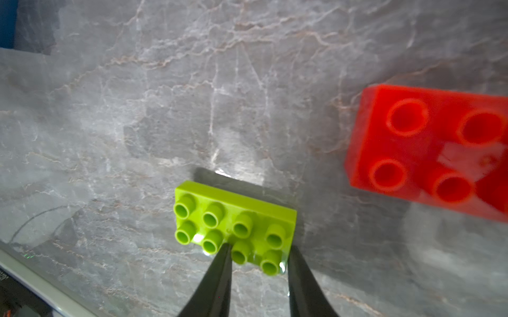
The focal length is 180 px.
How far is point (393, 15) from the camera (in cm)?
6.2
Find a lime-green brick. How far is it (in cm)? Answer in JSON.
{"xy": [219, 216], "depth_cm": 8.9}
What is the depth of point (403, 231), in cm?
7.8
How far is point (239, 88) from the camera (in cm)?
8.4
